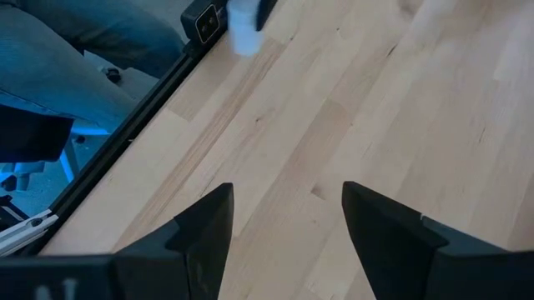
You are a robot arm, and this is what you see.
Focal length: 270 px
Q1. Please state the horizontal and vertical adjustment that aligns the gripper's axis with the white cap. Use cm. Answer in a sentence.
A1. Before approaching the white cap, the arm must first move 3.4 centimetres left and 6.4 centimetres up.

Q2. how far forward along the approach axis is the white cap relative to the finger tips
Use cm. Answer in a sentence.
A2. Only counting the approach direction, the white cap is forward of the fingertip plane by 21.1 centimetres.

